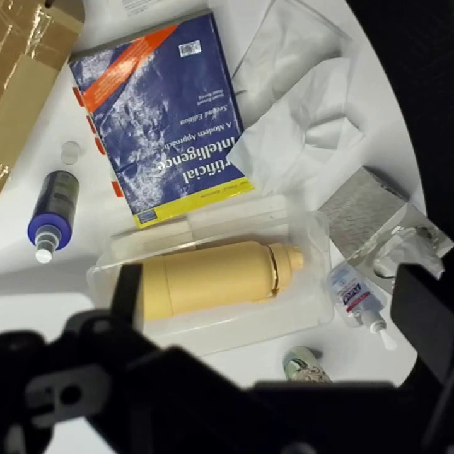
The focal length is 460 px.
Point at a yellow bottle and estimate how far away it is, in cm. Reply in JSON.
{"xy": [219, 276], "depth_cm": 68.4}
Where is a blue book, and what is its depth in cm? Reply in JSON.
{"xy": [154, 93], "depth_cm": 58.6}
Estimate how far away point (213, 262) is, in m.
0.689
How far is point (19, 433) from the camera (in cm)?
8.5
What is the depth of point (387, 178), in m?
0.729
